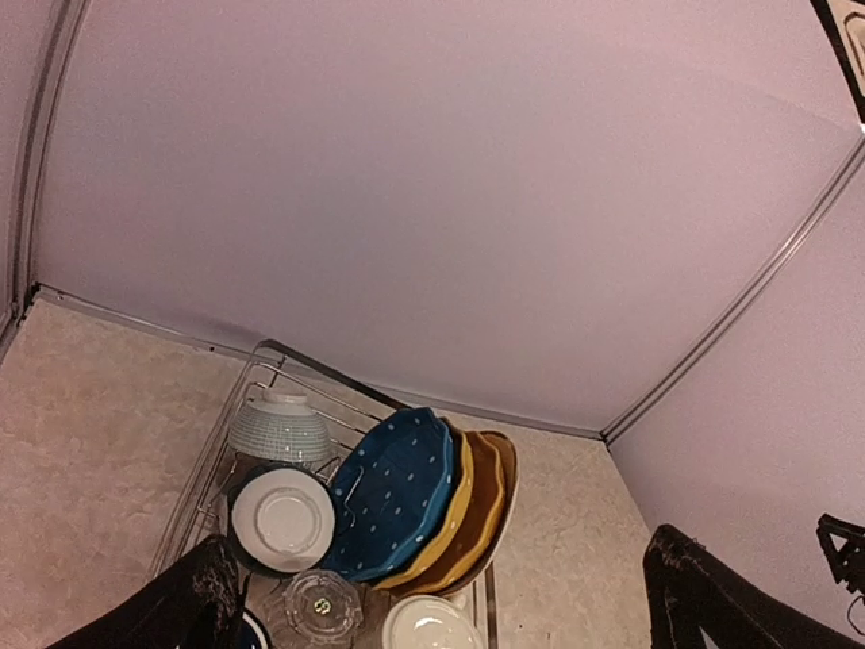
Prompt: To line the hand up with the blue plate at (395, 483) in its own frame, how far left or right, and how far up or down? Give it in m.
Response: Left: 0.035 m and down: 0.228 m

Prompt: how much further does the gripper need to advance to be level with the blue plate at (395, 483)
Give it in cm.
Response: 25.4 cm

